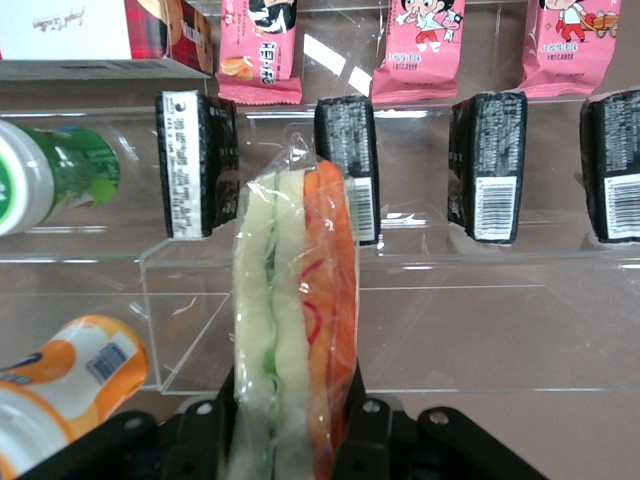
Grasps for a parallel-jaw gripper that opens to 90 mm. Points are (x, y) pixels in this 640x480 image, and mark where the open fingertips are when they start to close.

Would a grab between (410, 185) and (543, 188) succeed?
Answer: Yes

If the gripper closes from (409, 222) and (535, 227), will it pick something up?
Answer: Yes

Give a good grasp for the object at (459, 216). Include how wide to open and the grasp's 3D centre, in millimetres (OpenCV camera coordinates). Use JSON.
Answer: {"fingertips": [[413, 178], [542, 151]], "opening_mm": 72, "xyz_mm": [84, -42, 212]}

